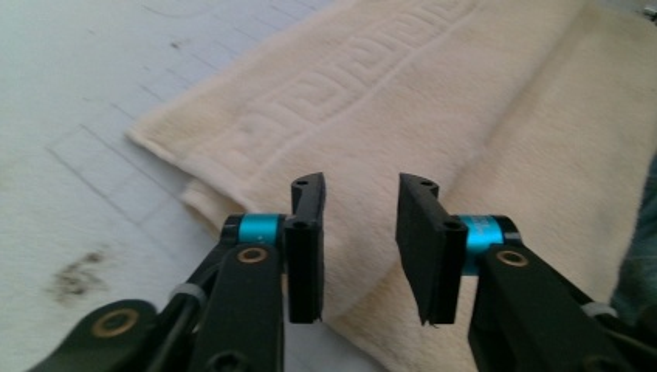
Relative to the camera, the towel at column 465, row 99 sits at a depth of 20.1 centimetres.
The distance between the lens and the surface at column 279, row 44 is 22.4 centimetres.
The extra depth of the surface at column 24, row 330 over the surface at column 628, row 332 is 6.3 centimetres.
The depth of the surface at column 116, row 151 is 16.9 centimetres.
The camera is separated from the surface at column 182, row 161 by 16.3 centimetres.
